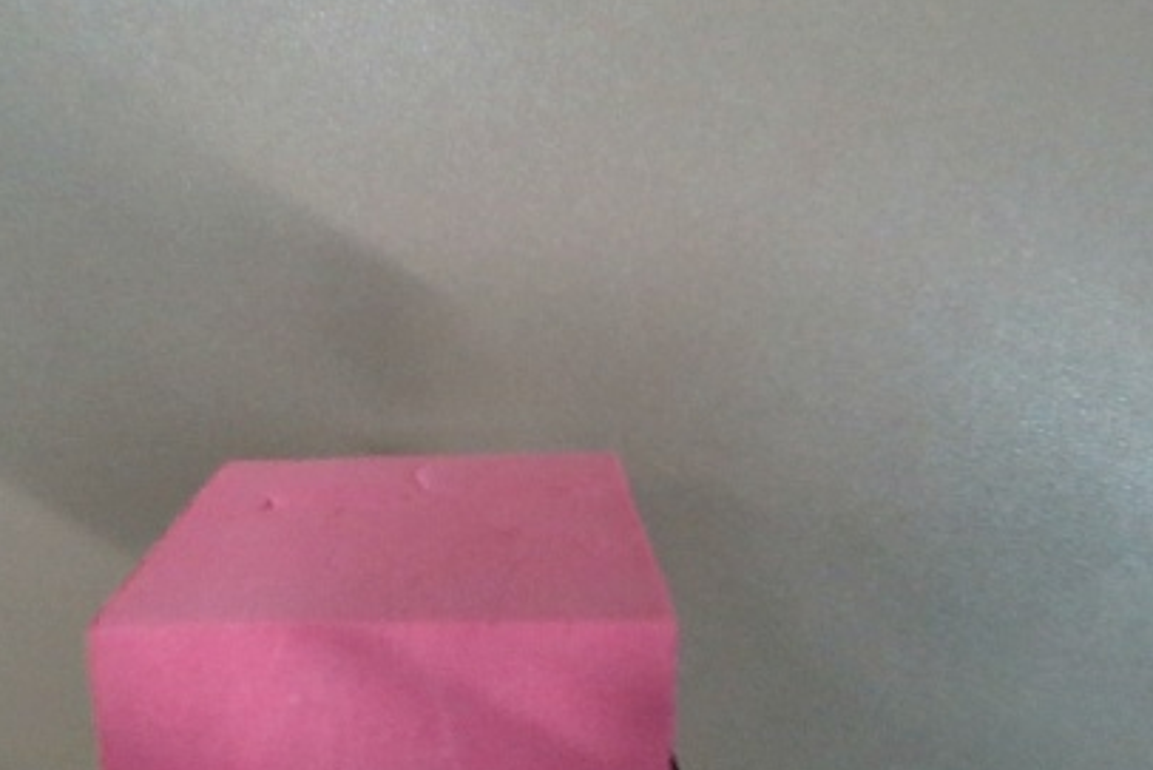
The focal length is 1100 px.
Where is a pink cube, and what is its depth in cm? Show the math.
Position in the image: (387, 674)
Edges: (103, 755), (668, 755)
Span in pixels = 668 - 103 = 565 px
Real span ≈ 5.9 cm
Distance = focal length * real span / span in pixels = 1100 * 5.9 / 565 = 11.5 cm
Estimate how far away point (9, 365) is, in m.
0.23
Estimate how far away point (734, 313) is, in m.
0.22
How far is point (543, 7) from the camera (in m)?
0.21
